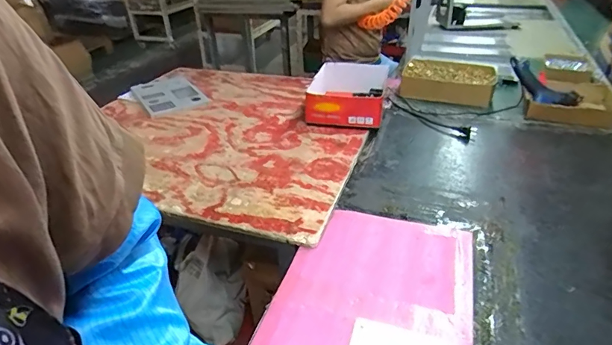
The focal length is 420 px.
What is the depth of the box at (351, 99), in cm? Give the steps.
Edges: (305, 96), (383, 96)
Physical size: about 22.2 cm
Size in the image = 383 - 305 = 78 px
Depth = focal length * physical size / size in the image = 420 * 22.2 / 78 = 119.5 cm
